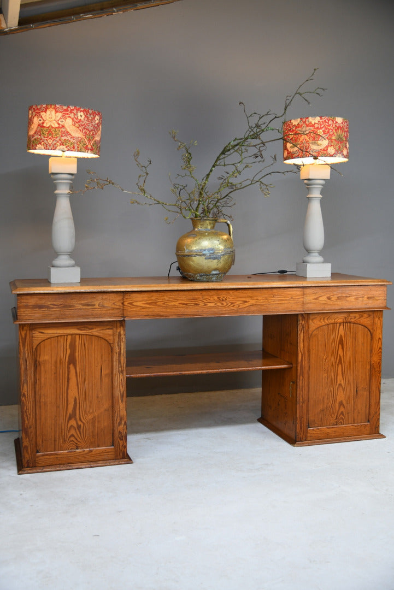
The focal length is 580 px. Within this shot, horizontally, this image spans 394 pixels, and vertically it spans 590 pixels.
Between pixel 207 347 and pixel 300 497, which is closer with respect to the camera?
pixel 300 497

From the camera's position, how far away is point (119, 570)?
1886 millimetres

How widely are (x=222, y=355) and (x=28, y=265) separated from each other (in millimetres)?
1375

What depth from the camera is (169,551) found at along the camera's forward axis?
200 centimetres

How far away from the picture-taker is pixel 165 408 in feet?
12.0

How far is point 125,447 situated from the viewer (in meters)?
2.82

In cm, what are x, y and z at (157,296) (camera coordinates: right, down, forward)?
(-19, 1, 279)

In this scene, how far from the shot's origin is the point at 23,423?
2664 mm

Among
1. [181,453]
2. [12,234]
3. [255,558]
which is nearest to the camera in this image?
[255,558]

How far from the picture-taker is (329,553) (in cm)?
199

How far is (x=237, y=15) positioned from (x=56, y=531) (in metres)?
3.32

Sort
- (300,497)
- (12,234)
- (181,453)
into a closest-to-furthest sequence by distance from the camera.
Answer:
(300,497) → (181,453) → (12,234)

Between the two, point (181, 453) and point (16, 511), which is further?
point (181, 453)

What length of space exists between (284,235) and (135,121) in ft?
4.16

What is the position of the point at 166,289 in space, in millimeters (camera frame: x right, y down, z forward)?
(-143, -27, 2775)

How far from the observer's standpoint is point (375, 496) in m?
2.42

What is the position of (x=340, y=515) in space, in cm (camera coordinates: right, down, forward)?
(55, 86, 225)

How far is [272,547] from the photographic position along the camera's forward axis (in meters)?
2.03

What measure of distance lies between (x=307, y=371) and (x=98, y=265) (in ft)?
5.09

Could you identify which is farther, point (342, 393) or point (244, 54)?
point (244, 54)

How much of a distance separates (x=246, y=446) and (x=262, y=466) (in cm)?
27

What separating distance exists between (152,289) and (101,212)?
1.19m

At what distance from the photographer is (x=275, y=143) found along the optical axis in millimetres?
3967
